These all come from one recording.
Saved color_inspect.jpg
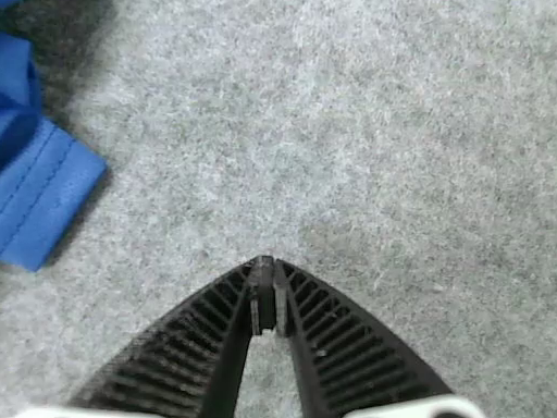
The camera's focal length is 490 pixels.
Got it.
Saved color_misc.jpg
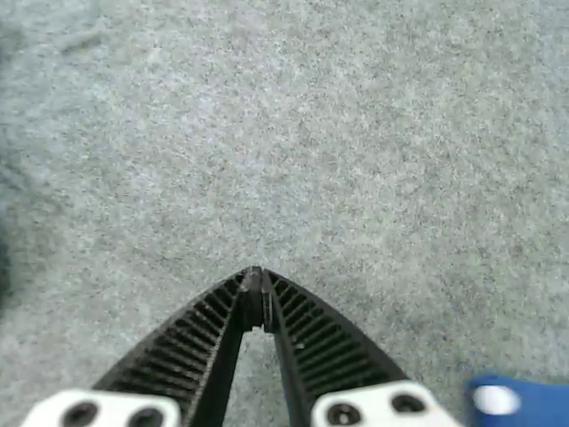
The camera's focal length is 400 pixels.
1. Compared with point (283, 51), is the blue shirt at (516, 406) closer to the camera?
Yes.
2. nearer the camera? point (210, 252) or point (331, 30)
Point (210, 252).
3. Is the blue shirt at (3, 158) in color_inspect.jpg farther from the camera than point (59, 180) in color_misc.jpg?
No.
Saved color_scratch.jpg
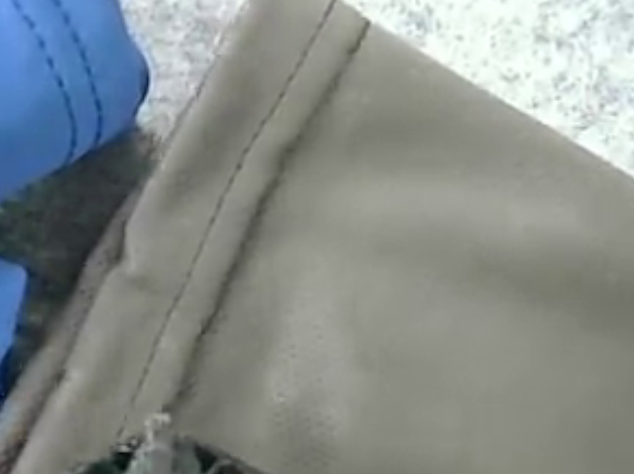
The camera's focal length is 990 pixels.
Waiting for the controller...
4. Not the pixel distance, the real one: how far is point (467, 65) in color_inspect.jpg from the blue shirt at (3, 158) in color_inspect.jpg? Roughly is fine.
0.14 meters.
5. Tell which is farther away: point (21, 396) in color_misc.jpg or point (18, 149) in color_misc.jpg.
Point (18, 149) in color_misc.jpg.
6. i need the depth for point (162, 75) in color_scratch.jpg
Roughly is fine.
0.17 meters.
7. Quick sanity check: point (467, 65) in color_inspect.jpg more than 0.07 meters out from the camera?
Yes.
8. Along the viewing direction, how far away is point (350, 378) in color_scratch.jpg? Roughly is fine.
0.15 meters.
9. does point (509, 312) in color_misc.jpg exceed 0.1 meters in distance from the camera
Yes.
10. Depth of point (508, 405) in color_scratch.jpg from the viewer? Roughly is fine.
0.15 meters.
